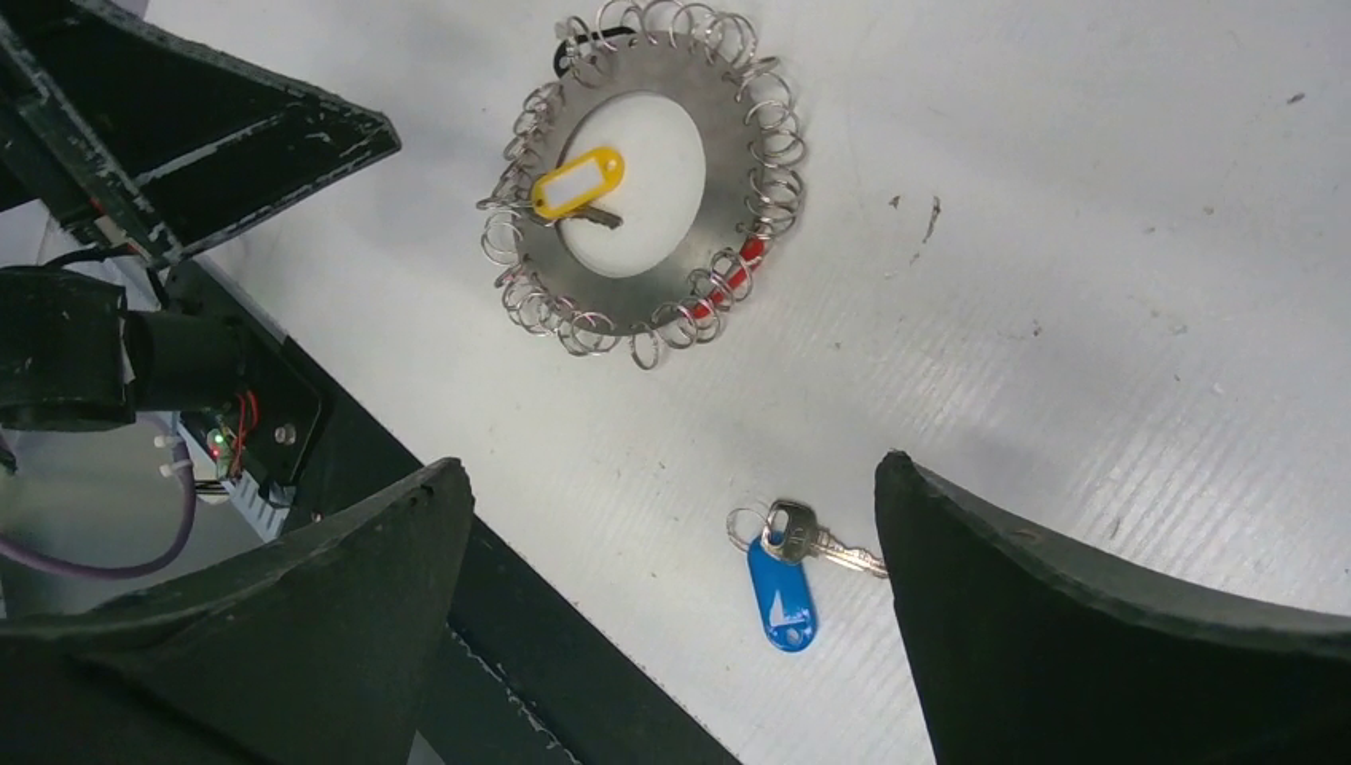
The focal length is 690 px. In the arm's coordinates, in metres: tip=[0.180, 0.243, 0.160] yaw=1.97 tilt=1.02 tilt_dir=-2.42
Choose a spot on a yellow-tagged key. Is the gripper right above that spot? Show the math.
Yellow-tagged key: at (588, 176)
Spot straight below the gripper: (841, 451)
Error right in the image ≈ -0.120 m
Error up in the image ≈ 0.133 m
Image right, in the arm's axes = (cos(yaw), sin(yaw)) = (cos(1.97), sin(1.97)) = (-0.389, 0.921)
Image up, in the arm's axes = (-sin(yaw), cos(yaw)) = (-0.921, -0.389)
Move = error right × image right + error up × image up = -0.120 × (-0.389, 0.921) + 0.133 × (-0.921, -0.389) = (-0.076, -0.162) m
Target = tip + move = (0.180, 0.243) + (-0.076, -0.162) = (0.104, 0.081) m
Length of the move = √((-0.076)² + (-0.162)²) = 0.179 m
Lined up (within 0.02 m)? 0.179 ≥ 0.02, so no
